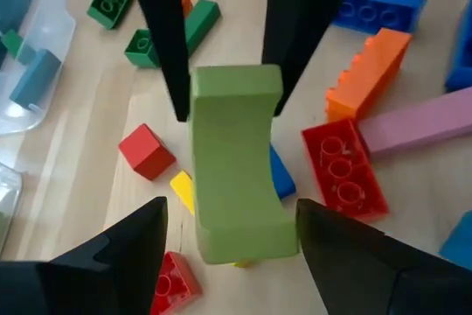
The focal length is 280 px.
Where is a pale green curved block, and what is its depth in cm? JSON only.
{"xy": [246, 226], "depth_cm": 8.4}
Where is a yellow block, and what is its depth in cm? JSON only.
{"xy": [182, 182], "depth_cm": 20.5}
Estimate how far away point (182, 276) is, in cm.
18.2
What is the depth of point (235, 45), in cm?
27.0
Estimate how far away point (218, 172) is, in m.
0.097
